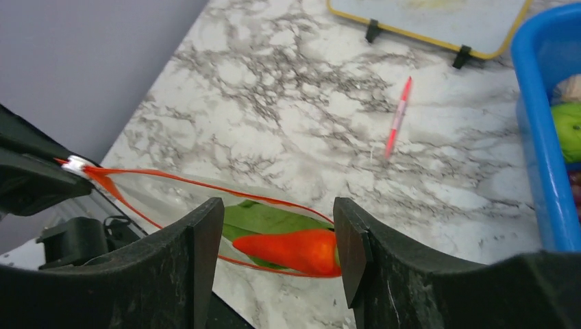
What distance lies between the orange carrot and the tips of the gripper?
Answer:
0.116 metres
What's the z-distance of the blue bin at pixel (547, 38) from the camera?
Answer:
0.300 metres
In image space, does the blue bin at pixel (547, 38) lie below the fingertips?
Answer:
No
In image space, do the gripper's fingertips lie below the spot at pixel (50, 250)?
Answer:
No
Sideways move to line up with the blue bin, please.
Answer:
Right: 0.270 metres
